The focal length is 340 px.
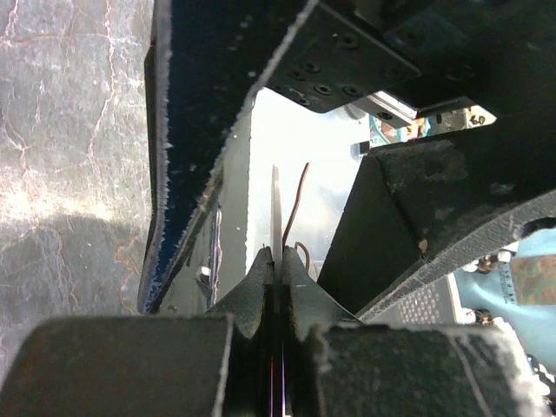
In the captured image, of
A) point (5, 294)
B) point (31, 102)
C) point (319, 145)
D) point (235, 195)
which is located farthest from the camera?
point (319, 145)

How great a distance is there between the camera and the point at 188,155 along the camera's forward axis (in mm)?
59

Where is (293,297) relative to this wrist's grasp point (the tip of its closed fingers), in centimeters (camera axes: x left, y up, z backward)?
(-0.5, -0.4, 6.0)

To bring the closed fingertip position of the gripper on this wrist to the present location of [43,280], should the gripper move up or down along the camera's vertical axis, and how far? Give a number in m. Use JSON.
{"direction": "down", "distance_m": 0.028}

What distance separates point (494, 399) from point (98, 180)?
0.941 ft

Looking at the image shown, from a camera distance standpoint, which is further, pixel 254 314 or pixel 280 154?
pixel 280 154

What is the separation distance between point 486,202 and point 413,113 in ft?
0.168

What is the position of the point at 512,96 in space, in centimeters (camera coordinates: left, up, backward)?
(-5.4, 2.7, -8.0)

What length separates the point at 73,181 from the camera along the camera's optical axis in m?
0.247

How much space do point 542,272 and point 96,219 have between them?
0.946 meters

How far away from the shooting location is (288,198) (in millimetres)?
498

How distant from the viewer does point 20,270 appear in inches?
8.39

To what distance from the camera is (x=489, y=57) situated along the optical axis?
2.76 inches

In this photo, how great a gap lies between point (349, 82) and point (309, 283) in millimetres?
58

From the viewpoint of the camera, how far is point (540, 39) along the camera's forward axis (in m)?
0.062

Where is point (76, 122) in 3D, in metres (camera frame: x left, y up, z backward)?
(0.155, 0.065, -0.253)

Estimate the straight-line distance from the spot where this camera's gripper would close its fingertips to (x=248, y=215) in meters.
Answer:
0.267

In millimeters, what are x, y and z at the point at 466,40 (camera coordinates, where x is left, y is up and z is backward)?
(-36, 34, -67)

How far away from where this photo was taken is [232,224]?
1.264ft

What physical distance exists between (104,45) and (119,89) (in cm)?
3.6

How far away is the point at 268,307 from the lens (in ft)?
0.279

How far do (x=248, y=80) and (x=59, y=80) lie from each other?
0.263m

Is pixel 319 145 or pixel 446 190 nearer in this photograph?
pixel 446 190

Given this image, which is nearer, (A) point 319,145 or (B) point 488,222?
(B) point 488,222

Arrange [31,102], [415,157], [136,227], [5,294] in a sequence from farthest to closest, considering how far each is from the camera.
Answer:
[136,227] → [31,102] → [5,294] → [415,157]

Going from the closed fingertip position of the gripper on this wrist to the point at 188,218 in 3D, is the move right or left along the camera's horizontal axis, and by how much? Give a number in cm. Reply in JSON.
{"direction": "left", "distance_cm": 1.7}

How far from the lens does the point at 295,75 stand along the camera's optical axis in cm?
9.9
